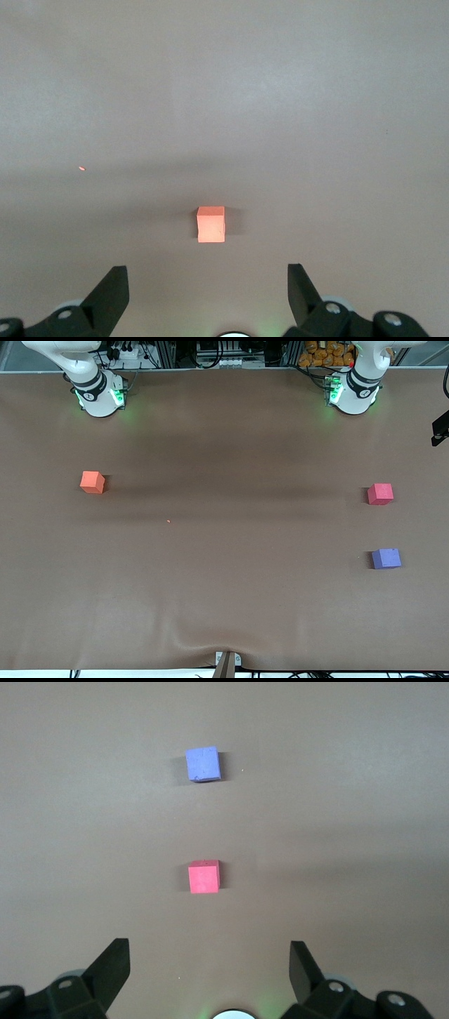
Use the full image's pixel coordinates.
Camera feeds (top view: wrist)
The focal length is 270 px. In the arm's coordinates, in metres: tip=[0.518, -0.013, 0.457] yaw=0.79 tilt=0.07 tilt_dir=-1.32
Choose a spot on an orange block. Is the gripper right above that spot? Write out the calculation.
Orange block: pixel (211, 224)
Spot straight below the gripper: (227, 159)
Gap right in the picture ≈ -0.034 m
Gap up in the picture ≈ -0.136 m
Picture right, in the arm's axes = (cos(yaw), sin(yaw)) = (cos(0.79), sin(0.79)) = (0.704, 0.710)
Picture up, in the arm's axes = (-sin(yaw), cos(yaw)) = (-0.710, 0.704)
Move = gap right × picture right + gap up × picture up = -0.034 × (0.704, 0.710) + (-0.136) × (-0.710, 0.704) = (0.073, -0.120) m
New position = tip + move = (0.518, -0.013) + (0.073, -0.120) = (0.591, -0.133) m
Length of the move = √(0.073² + (-0.120)²) = 0.140 m
Lined up (within 0.02 m)? 0.140 ≥ 0.02, so no
